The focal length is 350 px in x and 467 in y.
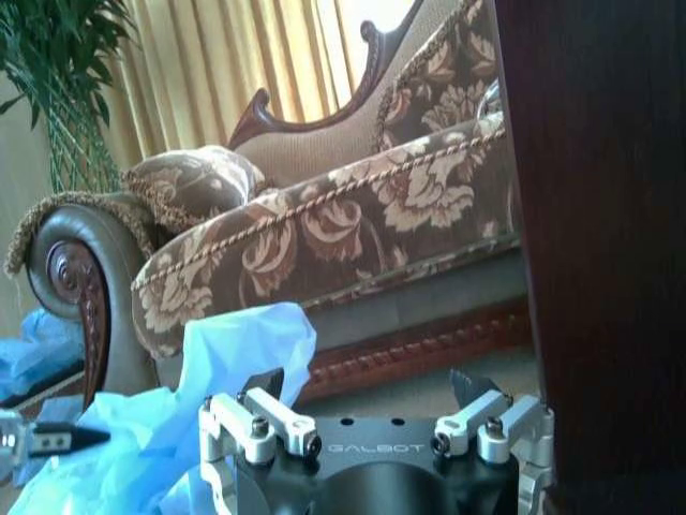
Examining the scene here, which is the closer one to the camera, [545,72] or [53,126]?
[545,72]

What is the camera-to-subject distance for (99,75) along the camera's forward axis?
194.1 centimetres

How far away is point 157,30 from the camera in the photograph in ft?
7.755

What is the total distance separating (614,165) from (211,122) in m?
2.463

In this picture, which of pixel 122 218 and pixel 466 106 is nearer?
pixel 122 218

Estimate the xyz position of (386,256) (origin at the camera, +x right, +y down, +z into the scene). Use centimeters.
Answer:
(8.5, -1.1, 73.7)

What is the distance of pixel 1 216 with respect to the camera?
7.074ft

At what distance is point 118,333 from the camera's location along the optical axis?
0.932 meters

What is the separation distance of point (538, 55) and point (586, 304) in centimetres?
23.8

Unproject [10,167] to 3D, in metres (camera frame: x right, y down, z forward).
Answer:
(-2.152, -0.460, 2.216)

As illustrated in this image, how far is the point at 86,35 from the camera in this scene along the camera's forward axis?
178.9cm

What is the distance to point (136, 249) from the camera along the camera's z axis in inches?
37.08

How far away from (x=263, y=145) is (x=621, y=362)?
1560mm

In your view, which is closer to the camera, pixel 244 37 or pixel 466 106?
pixel 466 106

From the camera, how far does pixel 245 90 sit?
2.346m

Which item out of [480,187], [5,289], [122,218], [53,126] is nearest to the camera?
[480,187]

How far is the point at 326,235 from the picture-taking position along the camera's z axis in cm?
76.3

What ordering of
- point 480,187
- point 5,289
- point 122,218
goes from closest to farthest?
point 480,187, point 122,218, point 5,289

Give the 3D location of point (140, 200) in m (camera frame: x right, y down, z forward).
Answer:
(-0.586, -0.136, 0.987)

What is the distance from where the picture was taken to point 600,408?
1.471 ft

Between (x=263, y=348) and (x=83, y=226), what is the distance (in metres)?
0.805

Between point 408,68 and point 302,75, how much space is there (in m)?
1.120

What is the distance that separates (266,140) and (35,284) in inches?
40.39
